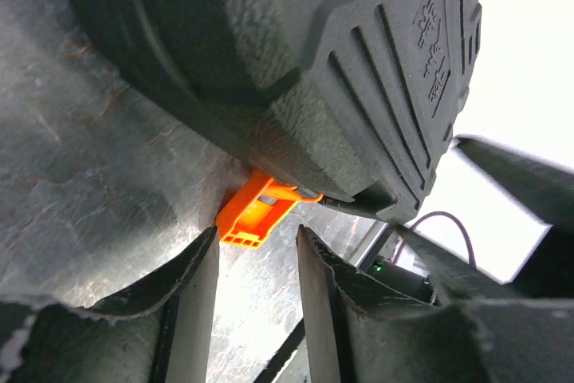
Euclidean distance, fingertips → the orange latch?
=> About 4.2 cm.
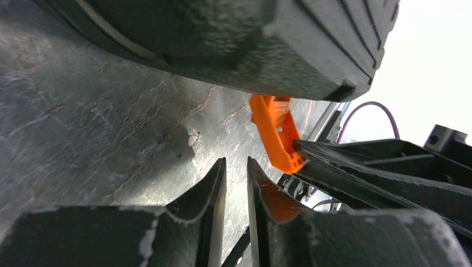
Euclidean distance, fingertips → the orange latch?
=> About 3.7 cm.
